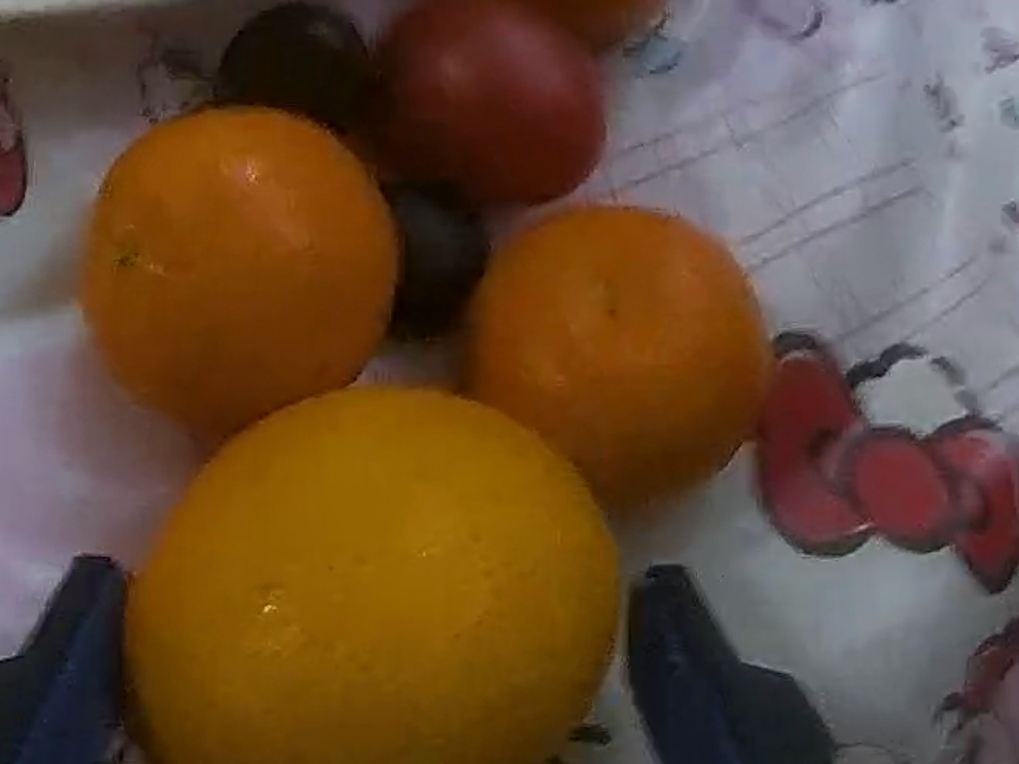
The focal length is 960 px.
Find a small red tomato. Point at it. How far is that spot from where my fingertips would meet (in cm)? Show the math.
Where the fingertips would meet: at (374, 585), depth ≈ 13.1 cm
Small red tomato: at (487, 95), depth ≈ 13.3 cm
Ahead = object depth − fingertip depth = 13.3 − 13.1 = 0.2 cm
Right of the fingertips ≈ 1.6 cm
Down from the fingertips ≈ -6.9 cm
Total distance = √(ahead² + right² + down²) = √(0.2² + 1.6² + (-6.9)²) = 7.1 cm
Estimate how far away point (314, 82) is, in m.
0.14
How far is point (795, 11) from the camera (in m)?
0.16
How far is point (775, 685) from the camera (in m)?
0.09
